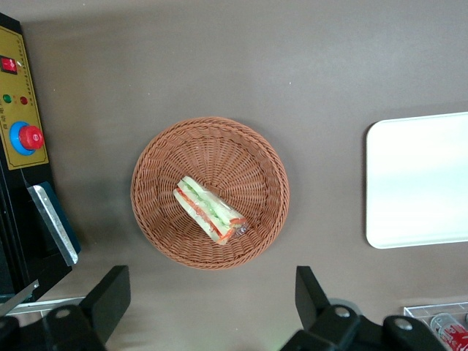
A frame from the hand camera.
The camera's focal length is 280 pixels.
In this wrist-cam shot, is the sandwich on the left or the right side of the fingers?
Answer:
left
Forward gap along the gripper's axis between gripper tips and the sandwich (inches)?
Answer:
12.7 in
